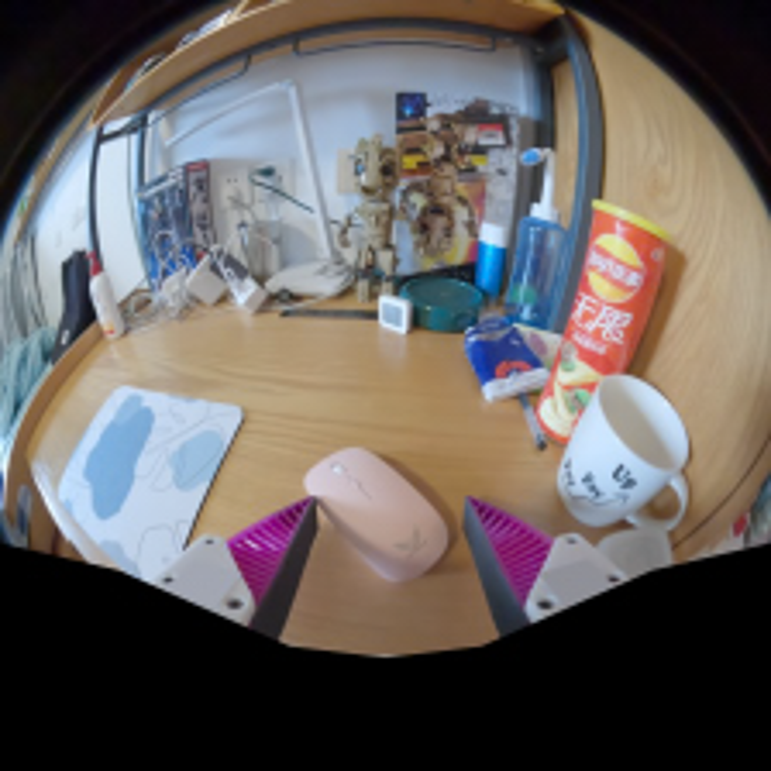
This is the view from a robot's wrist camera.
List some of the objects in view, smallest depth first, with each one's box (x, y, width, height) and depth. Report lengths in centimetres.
- red chip canister: [537, 200, 134, 244]; 13.8 cm
- pink computer mouse: [303, 447, 144, 135]; 18.2 cm
- white mug: [558, 375, 130, 155]; 19.4 cm
- blue snack packet: [465, 317, 86, 86]; 31.8 cm
- beige robot figure: [337, 134, 62, 169]; 32.9 cm
- blue bottle with white cap: [503, 148, 61, 182]; 34.9 cm
- small white digital clock: [379, 296, 34, 38]; 38.4 cm
- blue bottle with white cap: [475, 220, 34, 79]; 39.1 cm
- green round container: [399, 275, 86, 59]; 39.9 cm

